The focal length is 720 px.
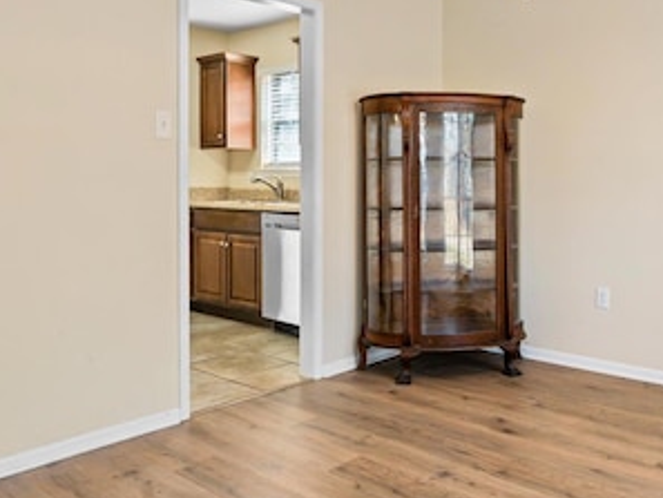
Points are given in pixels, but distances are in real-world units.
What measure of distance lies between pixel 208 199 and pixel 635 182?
382cm

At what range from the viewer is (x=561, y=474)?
9.02 ft

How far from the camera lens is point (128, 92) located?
308 centimetres

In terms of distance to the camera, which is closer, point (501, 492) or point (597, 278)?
point (501, 492)

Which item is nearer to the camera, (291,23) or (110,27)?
(110,27)

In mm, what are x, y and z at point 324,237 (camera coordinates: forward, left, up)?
(4071, 28, 72)

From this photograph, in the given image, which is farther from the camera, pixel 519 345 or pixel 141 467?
pixel 519 345

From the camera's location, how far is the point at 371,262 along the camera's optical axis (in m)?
4.13

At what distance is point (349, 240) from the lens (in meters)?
4.21

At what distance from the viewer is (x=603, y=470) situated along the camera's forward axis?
9.10ft

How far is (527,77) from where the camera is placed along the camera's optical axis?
4243 mm

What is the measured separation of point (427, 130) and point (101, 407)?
2.13 m

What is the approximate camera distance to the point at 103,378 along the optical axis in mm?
3154

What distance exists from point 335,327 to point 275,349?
76 cm

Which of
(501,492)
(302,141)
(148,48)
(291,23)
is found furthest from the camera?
(291,23)

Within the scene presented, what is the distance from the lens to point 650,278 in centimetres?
380

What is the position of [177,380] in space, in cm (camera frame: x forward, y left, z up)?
(340, 68, -58)

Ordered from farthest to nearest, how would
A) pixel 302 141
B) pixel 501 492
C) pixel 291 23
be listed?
pixel 291 23
pixel 302 141
pixel 501 492

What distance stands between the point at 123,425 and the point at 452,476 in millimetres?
1415

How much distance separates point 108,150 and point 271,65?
3222 millimetres

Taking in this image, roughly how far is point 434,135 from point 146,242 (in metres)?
1.68

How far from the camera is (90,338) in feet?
10.1

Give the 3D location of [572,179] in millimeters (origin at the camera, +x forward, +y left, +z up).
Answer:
(4083, -1420, 407)
